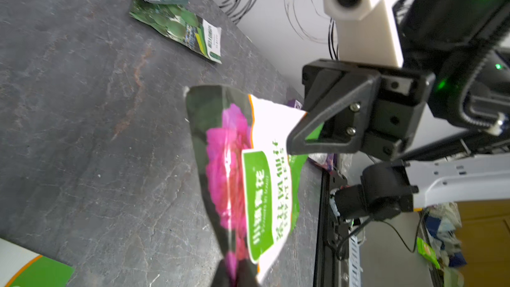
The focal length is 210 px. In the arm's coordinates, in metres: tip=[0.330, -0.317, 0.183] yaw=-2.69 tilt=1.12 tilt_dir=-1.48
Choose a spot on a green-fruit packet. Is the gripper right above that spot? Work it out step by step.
Green-fruit packet: pixel (173, 21)
Spot straight below the gripper: (135, 274)
Offset right in the picture ≈ -0.019 m, after correcting for the viewing angle (in raw pixels, the point is right of the landing spot)
Offset up in the picture ≈ 0.395 m
Picture right, in the arm's axes = (cos(yaw), sin(yaw)) = (cos(-2.69), sin(-2.69)) = (-0.900, -0.436)
Picture up, in the arm's axes = (-sin(yaw), cos(yaw)) = (0.436, -0.900)
Move = offset right × picture right + offset up × picture up = -0.019 × (-0.900, -0.436) + 0.395 × (0.436, -0.900) = (0.189, -0.347) m
Target = tip + move = (0.330, -0.317) + (0.189, -0.347) = (0.519, -0.664) m
Distance to move = √(0.189² + (-0.347)²) = 0.395 m
Lined up (within 0.02 m)? 0.395 ≥ 0.02, so no
